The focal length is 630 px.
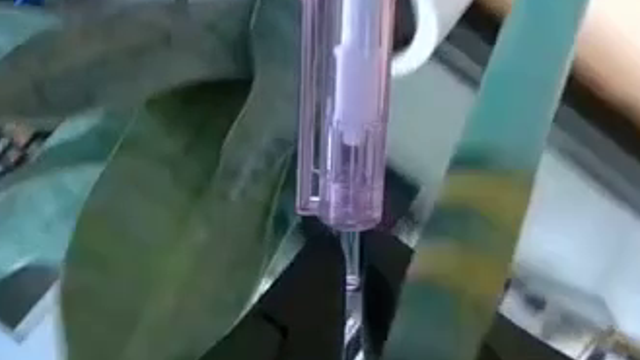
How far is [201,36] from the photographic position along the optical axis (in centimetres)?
18.1

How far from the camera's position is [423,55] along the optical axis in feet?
0.722

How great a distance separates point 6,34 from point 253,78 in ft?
0.227

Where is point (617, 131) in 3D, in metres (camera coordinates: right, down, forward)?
(0.139, -0.023, 0.298)

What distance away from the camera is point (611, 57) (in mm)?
271

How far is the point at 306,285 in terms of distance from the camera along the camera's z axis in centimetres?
8.3

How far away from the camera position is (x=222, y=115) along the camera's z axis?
17.3 cm

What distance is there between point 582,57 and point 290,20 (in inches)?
6.15

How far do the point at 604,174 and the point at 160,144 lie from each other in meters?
0.240

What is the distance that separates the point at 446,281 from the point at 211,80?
0.393ft

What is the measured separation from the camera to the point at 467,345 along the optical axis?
0.065m

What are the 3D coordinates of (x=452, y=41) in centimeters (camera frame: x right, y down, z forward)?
(6.3, -6.7, 30.4)

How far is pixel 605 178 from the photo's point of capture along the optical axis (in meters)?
0.321

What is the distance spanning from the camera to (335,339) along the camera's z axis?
69mm
